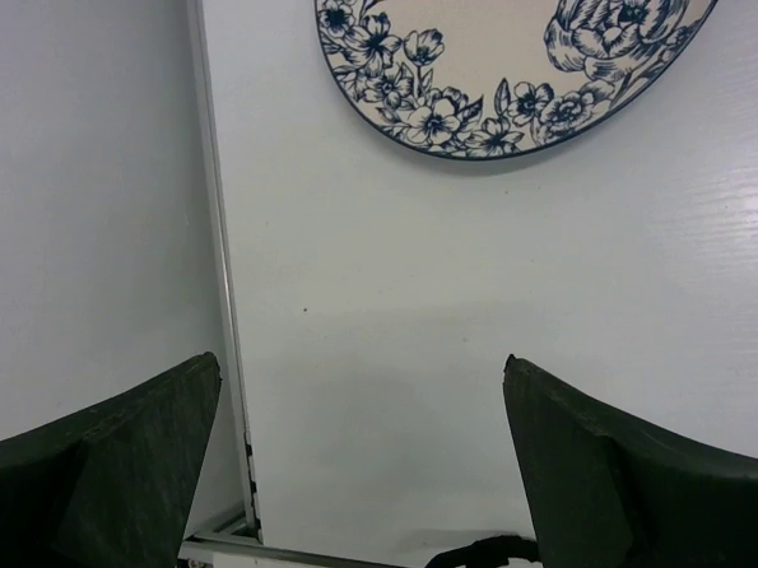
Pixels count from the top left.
<question>Side offset from my fingertips to the floral plate located at 461,79, in centimeters? A rough figure will do.</question>
<answer>Maybe 5 centimeters to the right.</answer>
<question>How far forward until the jaws are level with the floral plate located at 461,79, in centimeters? A rough figure will do.</question>
<answer>Something like 19 centimeters.</answer>
